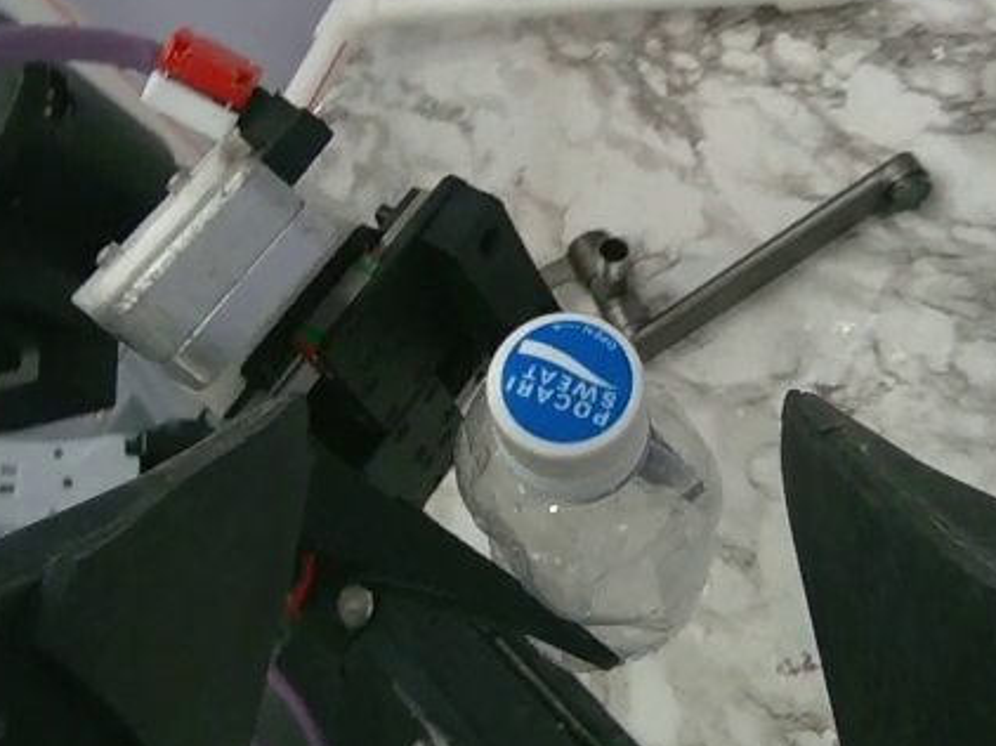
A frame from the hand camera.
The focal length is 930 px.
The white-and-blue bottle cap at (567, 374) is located 21 mm from the end effector's fingertips.
